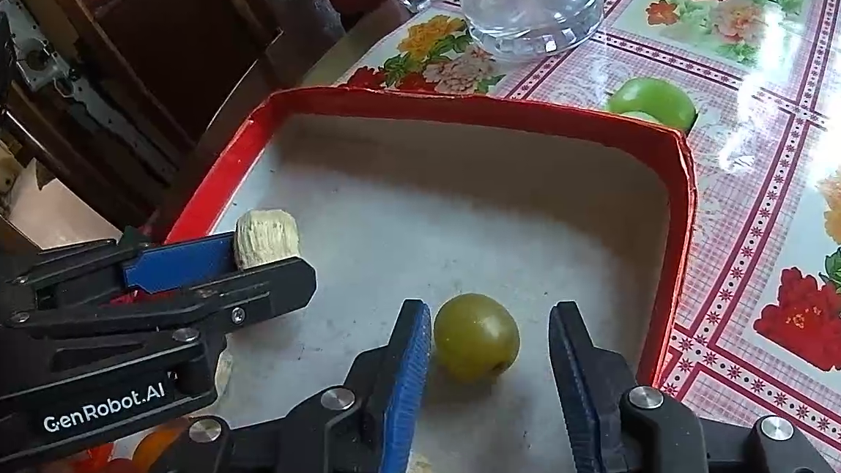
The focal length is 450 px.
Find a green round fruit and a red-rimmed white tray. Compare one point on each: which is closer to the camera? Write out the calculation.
Green round fruit: at (475, 332), depth: about 12.7 cm
Red-rimmed white tray: at (532, 206), depth: about 17.0 cm
Compare the depths: 12.7 < 17.0
Answer: green round fruit
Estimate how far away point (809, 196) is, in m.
0.144
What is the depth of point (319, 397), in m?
0.076
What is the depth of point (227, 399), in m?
0.153
